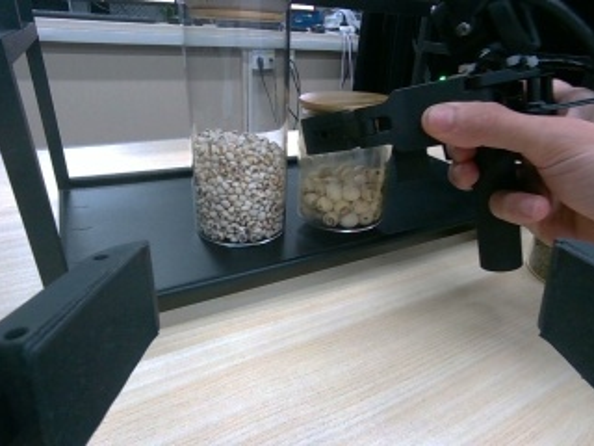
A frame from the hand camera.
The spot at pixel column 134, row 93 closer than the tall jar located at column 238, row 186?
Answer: no
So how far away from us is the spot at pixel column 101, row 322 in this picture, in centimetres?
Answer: 7.1 cm
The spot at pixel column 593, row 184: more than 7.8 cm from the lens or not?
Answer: yes
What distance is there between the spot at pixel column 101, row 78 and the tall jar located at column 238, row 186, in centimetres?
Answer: 172.9 cm
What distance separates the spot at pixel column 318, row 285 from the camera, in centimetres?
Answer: 26.2 cm
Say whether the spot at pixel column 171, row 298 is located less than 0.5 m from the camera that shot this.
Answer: yes
